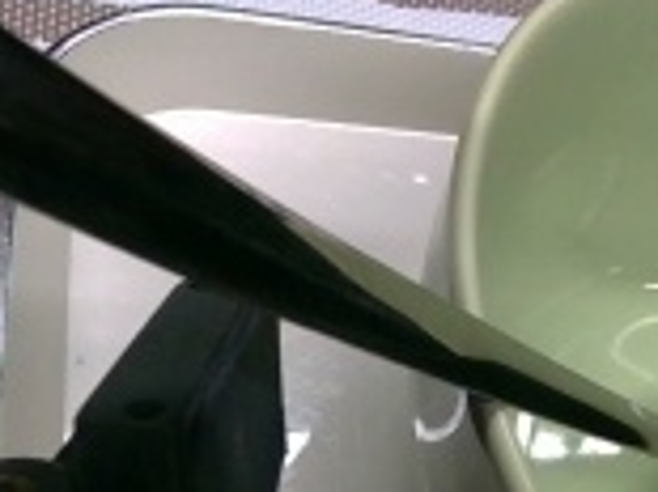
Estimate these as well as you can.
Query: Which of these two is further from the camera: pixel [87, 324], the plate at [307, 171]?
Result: The plate at [307, 171]
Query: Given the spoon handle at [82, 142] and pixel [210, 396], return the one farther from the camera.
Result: Pixel [210, 396]
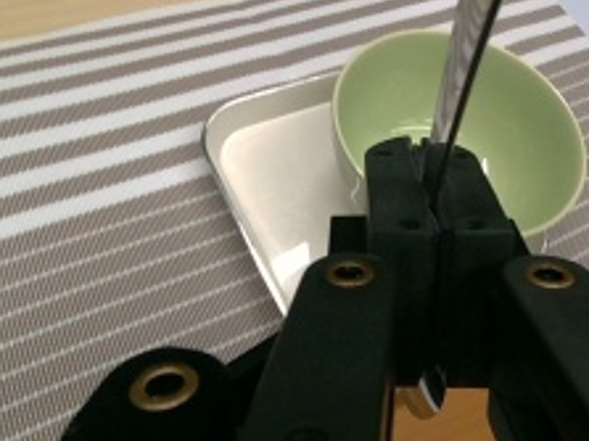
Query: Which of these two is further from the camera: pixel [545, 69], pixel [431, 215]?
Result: Pixel [545, 69]
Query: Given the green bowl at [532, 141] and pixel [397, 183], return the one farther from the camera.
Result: The green bowl at [532, 141]
